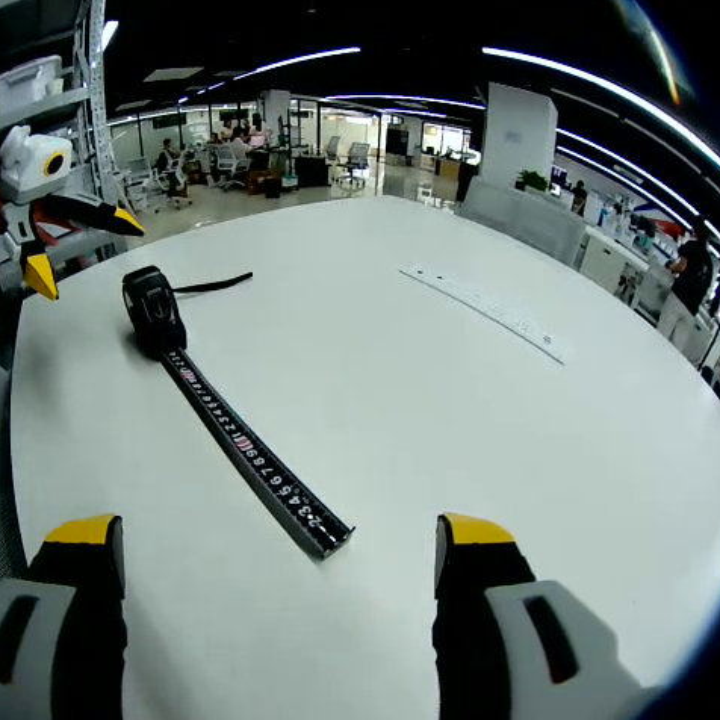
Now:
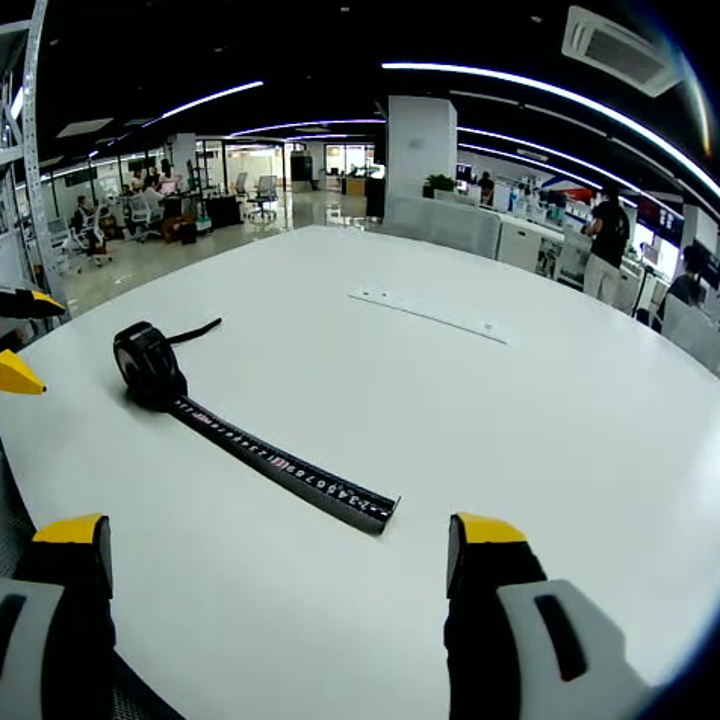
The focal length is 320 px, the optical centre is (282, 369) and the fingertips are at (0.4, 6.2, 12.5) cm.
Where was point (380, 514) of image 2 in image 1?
[327, 539]
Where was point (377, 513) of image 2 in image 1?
[324, 536]
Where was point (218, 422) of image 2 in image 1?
[202, 383]
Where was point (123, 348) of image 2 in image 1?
[127, 290]
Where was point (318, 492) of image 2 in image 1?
[268, 490]
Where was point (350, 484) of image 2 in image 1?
[307, 491]
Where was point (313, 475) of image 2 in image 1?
[272, 468]
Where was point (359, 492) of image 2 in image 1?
[314, 503]
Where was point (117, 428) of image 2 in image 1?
[111, 370]
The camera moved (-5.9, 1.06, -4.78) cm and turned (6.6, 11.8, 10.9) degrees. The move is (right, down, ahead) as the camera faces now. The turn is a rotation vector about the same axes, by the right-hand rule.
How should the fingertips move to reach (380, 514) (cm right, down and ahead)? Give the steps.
In image 1: (327, 539)
Lens distortion: large, but it has little effect on this depth
Without the rotation = (327, 539) rotated by (-6.6, -11.8, -10.9) degrees = (298, 579)
Shift in x = 298 - 380 = -82 px
Pixels from centre = 298 - 282 = 16 px
Depth = (focal length * move right - pixels from centre * move ahead) / shift = (320 * (-5.9) - 16 * (-4.78)) / (-82) = (-1888 - (-76.48)) / (-82) = -1811.52 / (-82) = 22.1 cm
Right of the camera ~ 7.6 cm
Down from the camera ~ 11.3 cm
Offset = (right, down, depth) - fingertips = (7.6, 11.3, 22.1) - (0.4, 6.2, 12.5) = (7.2, 5.1, 9.6) cm
Would closing now pinch that exact spot? no
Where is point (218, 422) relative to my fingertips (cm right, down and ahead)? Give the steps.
In image 1: (202, 383)
Lens distortion: small
Without the rotation = (202, 383) rotated by (-6.6, -11.8, -10.9) degrees = (134, 446)
Shift in x = 134 - 218 = -84 px
Pixels from centre = 134 - 282 = -148 px
Depth = (focal length * move right - pixels from centre * move ahead) / shift = (320 * (-5.9) - (-148) * (-4.78)) / (-84) = (-1888 - 707.44) / (-84) = -2595.44 / (-84) = 30.9 cm
Right of the camera ~ -6.4 cm
Down from the camera ~ 5.3 cm
Offset = (right, down, depth) - fingertips = (-6.4, 5.3, 30.9) - (0.4, 6.2, 12.5) = (-6.8, -0.9, 18.4) cm
Would closing now pinch that exact spot? no
